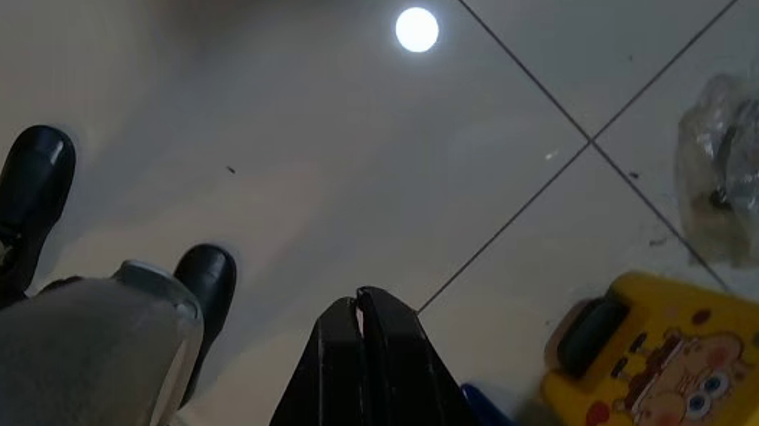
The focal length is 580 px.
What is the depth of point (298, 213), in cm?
65.7
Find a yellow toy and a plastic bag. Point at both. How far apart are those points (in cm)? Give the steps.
Yellow toy: pixel (660, 383), depth ≈ 52.0 cm
Plastic bag: pixel (723, 134), depth ≈ 63.8 cm
Offset in the image plane ≈ 27.7 cm
Depth offset = 63.8 - 52.0 = 11.8 cm
Total distance = sqrt(offset in the image plane^2 + depth offset^2) = sqrt(27.7^2 + 11.8^2) = 30.1 cm
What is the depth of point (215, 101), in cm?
63.9
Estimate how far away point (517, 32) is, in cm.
64.0
